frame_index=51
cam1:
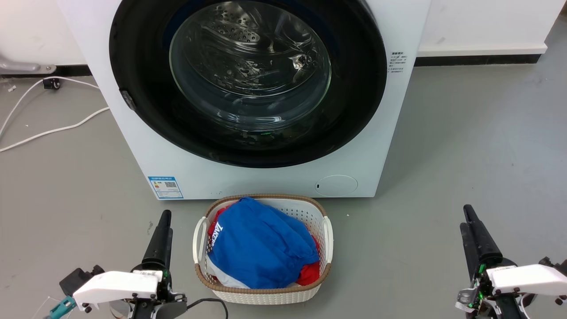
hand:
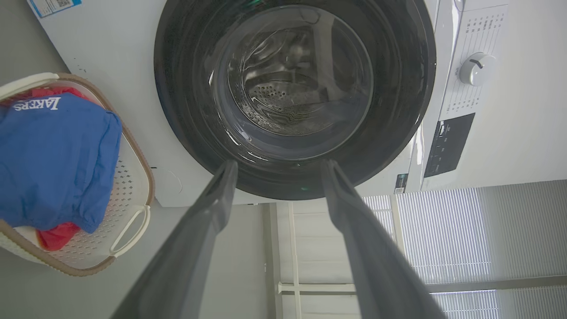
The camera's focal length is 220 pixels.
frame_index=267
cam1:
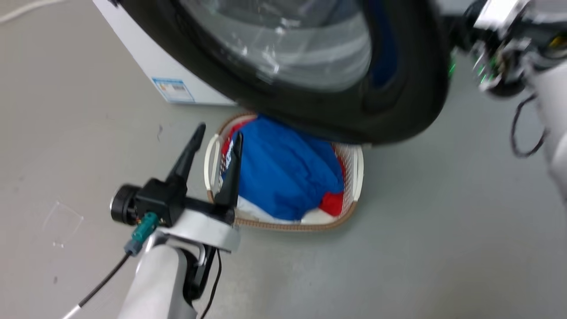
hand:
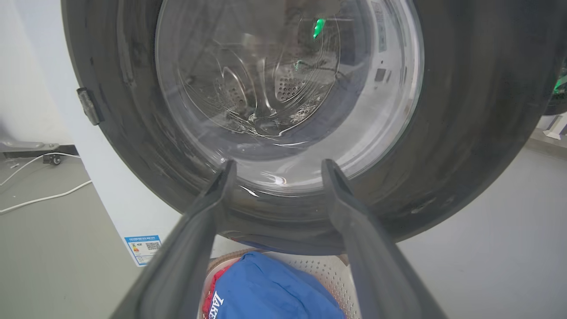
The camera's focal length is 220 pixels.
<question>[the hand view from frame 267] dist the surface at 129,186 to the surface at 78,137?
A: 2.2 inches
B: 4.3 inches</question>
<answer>B</answer>
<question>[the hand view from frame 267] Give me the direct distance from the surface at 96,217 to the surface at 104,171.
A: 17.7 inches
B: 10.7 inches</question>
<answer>A</answer>
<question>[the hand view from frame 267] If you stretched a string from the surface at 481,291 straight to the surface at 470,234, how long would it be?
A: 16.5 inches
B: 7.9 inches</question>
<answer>B</answer>
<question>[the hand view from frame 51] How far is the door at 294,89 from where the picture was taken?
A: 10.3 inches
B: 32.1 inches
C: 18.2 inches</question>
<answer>C</answer>
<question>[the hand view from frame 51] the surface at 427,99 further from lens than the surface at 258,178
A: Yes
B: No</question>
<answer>B</answer>
